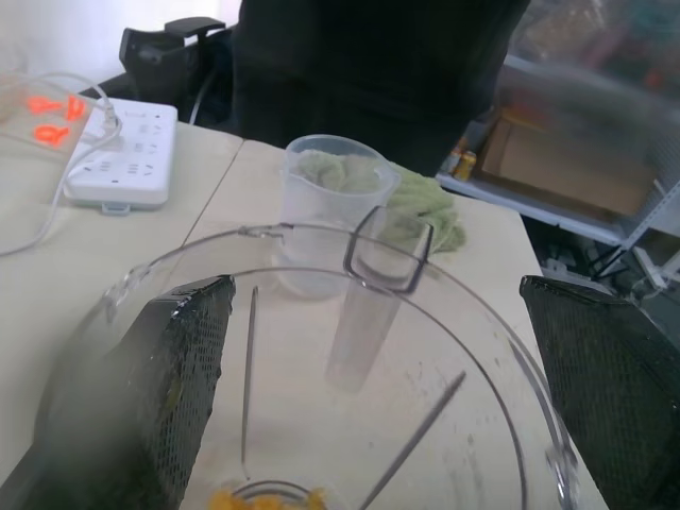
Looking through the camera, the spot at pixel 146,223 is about 37.8 centimetres away.
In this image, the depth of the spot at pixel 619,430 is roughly 6.6 centimetres.
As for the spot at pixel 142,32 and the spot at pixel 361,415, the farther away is the spot at pixel 142,32.
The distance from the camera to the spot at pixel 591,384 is 7.4 centimetres.
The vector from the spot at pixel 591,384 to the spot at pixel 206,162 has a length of 45.9 centimetres.
